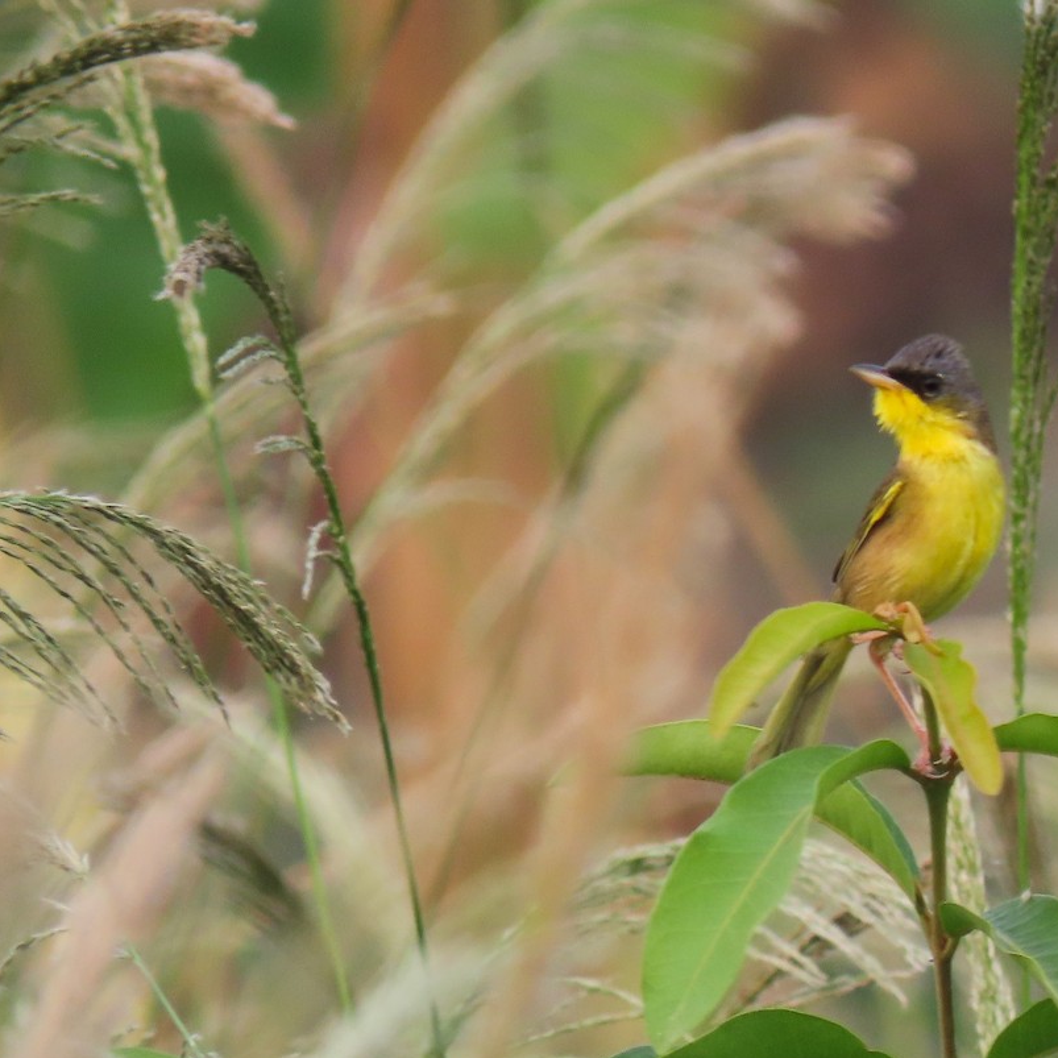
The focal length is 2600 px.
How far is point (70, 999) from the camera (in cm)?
49.4
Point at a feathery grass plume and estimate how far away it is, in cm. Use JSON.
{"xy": [336, 531], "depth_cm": 59.1}
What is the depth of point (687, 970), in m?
0.51
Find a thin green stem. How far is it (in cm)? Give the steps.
Location: (200, 378)
Opposite edges: (124, 69), (345, 1011)
Apparent span = √((345 - 124)² + (1011 - 69)²) = 968 px
Physical span ≈ 26.2 cm
Depth = focal length · physical span / apparent span = 2600 · 26.2 / 968 = 70.4 cm
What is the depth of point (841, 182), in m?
0.80
